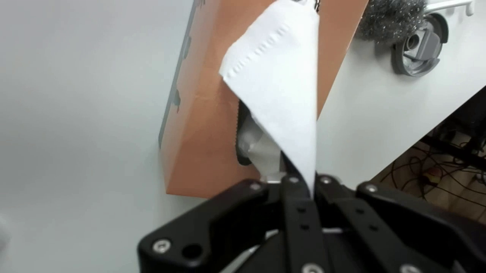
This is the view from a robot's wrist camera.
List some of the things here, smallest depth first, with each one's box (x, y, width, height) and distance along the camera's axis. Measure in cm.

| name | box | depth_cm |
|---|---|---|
| gray scrubbing brush | [356, 0, 71, 45] | 31.7 |
| gray plastic lid | [393, 14, 55, 63] | 40.1 |

